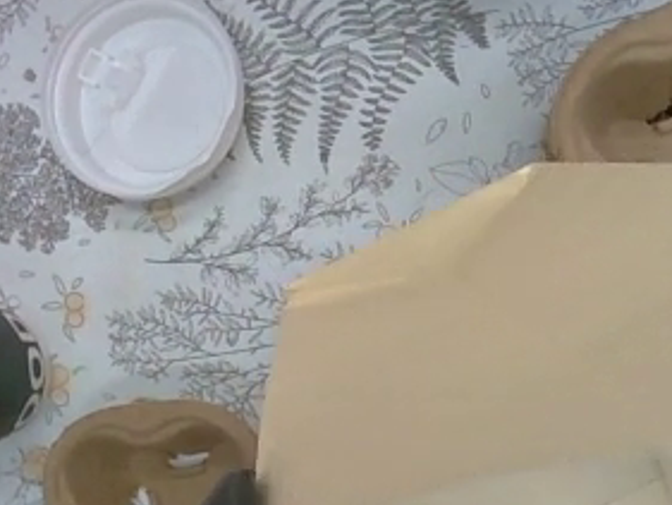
To put the white lid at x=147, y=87 at the image centre by sliding the object itself, should it move left or right?
Right
If only the right half of the picture were blacked out, would the white lid be mostly blacked out too?
No
